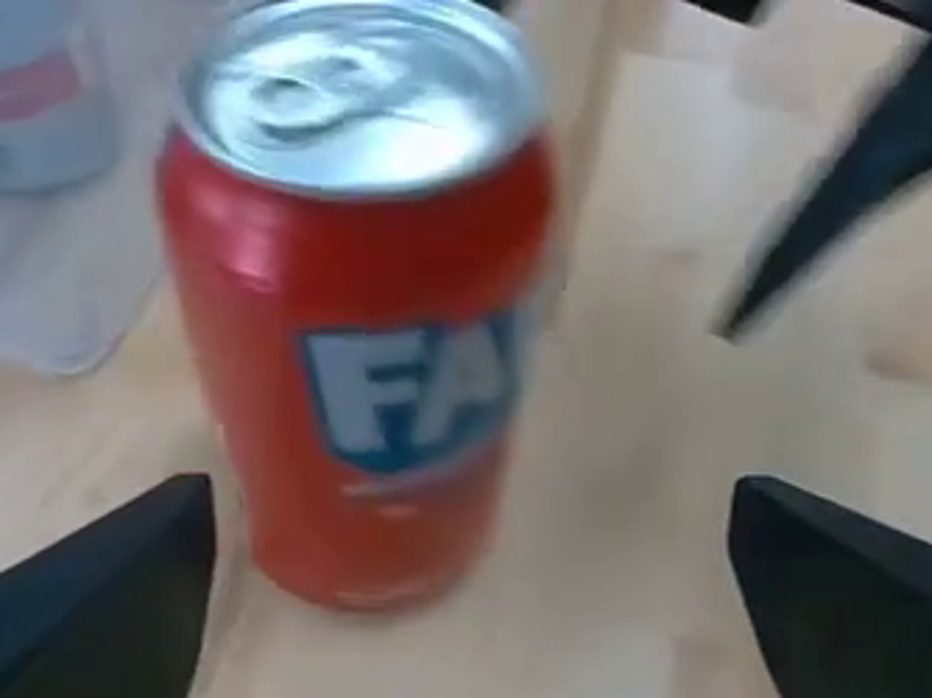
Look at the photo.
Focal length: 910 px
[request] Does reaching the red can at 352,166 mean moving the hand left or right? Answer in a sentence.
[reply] For alignment with the red can at 352,166, the direction of travel is left.
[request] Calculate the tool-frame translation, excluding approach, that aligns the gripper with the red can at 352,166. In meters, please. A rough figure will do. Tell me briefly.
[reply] The gripper should go 0.02 m left and 0.04 m up.
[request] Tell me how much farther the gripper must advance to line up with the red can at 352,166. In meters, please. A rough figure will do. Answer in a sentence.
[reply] The approach-axis offset between the TCP and the red can at 352,166 is 0.03 m.
